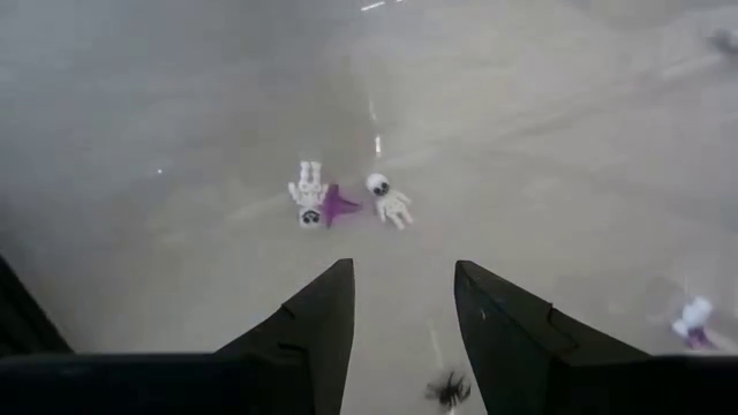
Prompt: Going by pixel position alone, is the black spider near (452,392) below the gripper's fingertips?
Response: yep

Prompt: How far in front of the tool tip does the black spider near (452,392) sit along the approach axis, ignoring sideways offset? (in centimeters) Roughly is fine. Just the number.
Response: 11

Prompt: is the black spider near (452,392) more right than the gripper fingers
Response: yep

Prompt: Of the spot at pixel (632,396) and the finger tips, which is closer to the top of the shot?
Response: the finger tips

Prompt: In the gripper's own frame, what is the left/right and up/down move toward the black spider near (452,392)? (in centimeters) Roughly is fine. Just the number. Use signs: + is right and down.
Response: (5, 16)

